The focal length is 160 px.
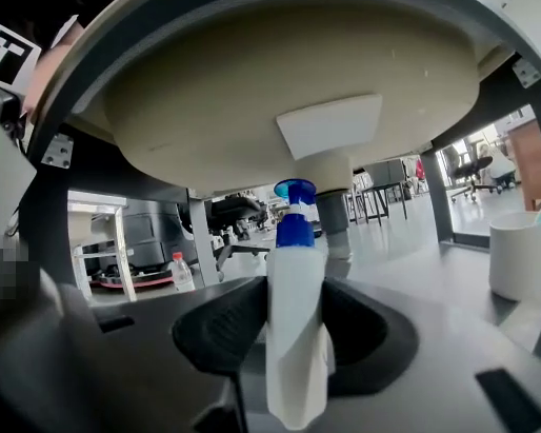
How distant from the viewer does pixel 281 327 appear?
84mm

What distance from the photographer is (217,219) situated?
1.063 m

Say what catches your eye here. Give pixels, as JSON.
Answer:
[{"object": "round cream basin underside", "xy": [271, 74]}, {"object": "white cylindrical cup", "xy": [522, 252]}]

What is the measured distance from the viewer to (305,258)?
90 mm

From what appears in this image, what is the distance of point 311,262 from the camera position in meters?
0.090

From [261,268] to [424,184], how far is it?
5.152 m

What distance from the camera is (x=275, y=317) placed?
8.8 centimetres

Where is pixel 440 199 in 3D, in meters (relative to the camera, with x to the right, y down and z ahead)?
(0.457, -0.036, 0.284)

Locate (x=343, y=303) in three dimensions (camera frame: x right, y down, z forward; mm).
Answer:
(36, 46, 71)

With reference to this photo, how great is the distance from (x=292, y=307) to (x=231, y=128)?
14.4 cm

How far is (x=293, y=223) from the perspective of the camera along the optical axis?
0.098 meters

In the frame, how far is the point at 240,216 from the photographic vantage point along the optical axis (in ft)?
3.684

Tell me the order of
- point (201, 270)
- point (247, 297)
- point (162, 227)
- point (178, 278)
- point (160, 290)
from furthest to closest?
point (162, 227) > point (160, 290) > point (178, 278) > point (201, 270) > point (247, 297)

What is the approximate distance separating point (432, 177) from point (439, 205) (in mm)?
84

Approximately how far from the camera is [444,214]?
0.279m

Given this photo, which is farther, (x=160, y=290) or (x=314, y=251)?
(x=160, y=290)

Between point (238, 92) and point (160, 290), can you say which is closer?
point (238, 92)

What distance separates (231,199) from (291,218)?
0.972 meters
